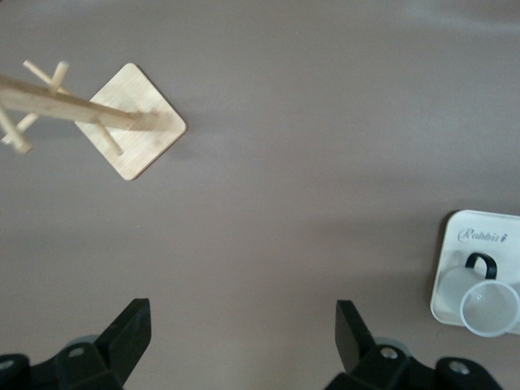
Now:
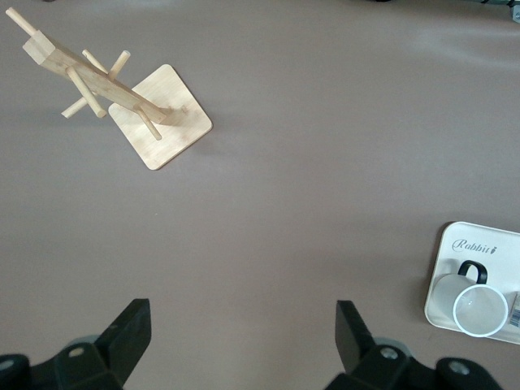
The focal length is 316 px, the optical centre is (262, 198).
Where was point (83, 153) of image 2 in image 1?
[54, 167]
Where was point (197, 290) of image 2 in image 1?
[188, 301]
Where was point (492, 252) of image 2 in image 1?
[503, 240]
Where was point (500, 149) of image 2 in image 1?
[508, 125]
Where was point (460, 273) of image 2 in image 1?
[467, 265]
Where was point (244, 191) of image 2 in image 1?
[227, 195]
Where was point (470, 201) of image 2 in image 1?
[476, 186]
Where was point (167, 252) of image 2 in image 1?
[154, 264]
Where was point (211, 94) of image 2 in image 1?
[182, 92]
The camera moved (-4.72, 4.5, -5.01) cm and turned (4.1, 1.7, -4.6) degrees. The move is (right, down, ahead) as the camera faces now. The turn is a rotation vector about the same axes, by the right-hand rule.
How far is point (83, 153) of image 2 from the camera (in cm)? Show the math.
Match in image 1: (54, 167)
Lens distortion: small
With the camera's turn undone = (54, 167) rotated by (-4.1, -1.7, 4.6) degrees = (44, 172)
Disparity in x = 44 - 83 = -39 px
Pixels from centre = 44 - 262 = -218 px
Depth = (focal length * move right - pixels from centre * move ahead) / disparity = (316 * (-4.72) - (-218) * (-5.01)) / (-39) = (-1491.52 - 1092.18) / (-39) = -2583.7 / (-39) = 66.2 cm
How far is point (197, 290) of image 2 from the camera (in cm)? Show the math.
Match in image 1: (188, 301)
Lens distortion: small
With the camera's turn undone = (188, 301) rotated by (-4.1, -1.7, 4.6) degrees = (167, 321)
Disparity in y = 321 - 290 = 31 px
Pixels from centre = 321 - 198 = 123 px
Depth = (focal length * move down - pixels from centre * move ahead) / disparity = (316 * 4.5 - 123 * (-5.01)) / 31 = (1422 - (-616.23)) / 31 = 2038.23 / 31 = 65.7 cm
